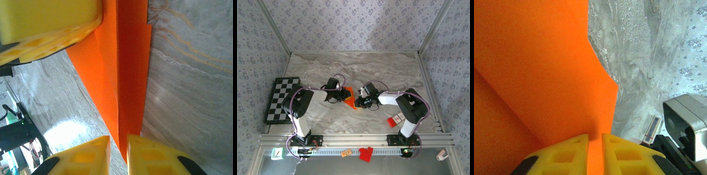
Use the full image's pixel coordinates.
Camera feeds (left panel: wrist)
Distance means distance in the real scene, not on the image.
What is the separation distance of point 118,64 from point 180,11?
39mm

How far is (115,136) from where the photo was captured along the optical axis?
0.373ft

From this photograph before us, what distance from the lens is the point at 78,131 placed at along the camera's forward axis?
0.560ft

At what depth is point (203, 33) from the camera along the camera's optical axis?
59 millimetres

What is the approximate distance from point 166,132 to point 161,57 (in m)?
0.044

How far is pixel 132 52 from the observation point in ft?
0.251

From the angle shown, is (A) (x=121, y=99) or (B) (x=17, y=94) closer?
(A) (x=121, y=99)

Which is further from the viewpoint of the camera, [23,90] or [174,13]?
[23,90]

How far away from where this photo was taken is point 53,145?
0.880ft

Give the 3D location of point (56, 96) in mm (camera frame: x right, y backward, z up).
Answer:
(-83, -195, -12)

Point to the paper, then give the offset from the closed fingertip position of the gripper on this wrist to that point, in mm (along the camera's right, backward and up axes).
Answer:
[127, 73], offset (5, 13, 44)

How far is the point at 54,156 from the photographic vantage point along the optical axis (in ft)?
0.211

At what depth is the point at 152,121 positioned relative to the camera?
0.089 metres

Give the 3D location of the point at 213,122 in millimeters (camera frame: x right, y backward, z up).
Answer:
(44, -64, -16)

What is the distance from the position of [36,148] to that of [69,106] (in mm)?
260

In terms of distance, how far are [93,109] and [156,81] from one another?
0.074m

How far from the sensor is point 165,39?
2.79 inches

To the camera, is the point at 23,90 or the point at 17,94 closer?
the point at 23,90
